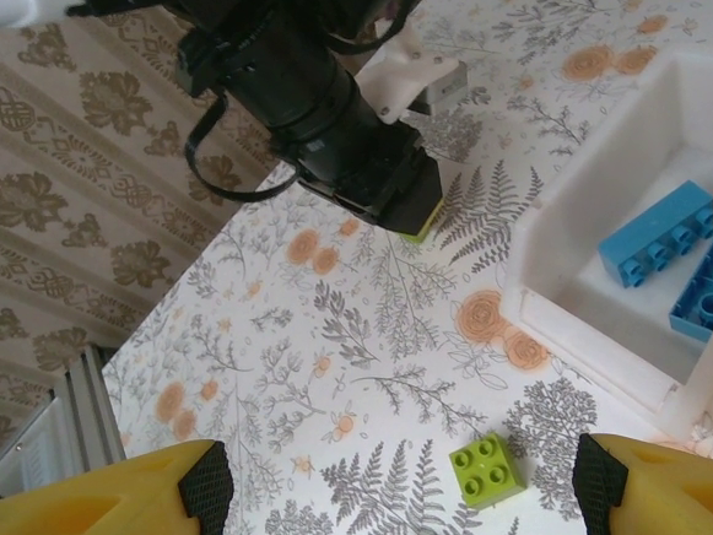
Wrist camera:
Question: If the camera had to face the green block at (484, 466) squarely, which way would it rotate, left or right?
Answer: right

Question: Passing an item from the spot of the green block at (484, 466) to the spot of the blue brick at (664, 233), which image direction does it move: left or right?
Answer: right

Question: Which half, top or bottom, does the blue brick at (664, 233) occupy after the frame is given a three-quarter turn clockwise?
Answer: top

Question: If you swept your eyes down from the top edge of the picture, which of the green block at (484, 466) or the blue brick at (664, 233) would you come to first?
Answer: the blue brick

